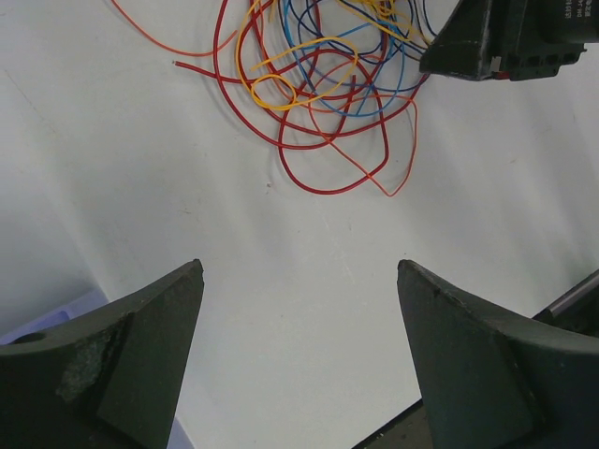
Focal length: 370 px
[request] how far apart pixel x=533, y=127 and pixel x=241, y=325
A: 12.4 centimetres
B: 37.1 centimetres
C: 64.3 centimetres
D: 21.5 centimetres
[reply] B
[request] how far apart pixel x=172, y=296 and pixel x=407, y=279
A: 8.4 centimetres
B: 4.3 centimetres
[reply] A
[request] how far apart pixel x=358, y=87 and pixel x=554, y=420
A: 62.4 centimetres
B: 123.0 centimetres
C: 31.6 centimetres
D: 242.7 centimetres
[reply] C
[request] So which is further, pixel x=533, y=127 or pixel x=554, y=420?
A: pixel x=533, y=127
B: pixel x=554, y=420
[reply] A
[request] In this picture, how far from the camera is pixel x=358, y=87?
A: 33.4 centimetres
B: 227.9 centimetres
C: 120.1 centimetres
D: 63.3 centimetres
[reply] A
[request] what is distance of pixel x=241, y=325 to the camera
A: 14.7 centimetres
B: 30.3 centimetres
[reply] B
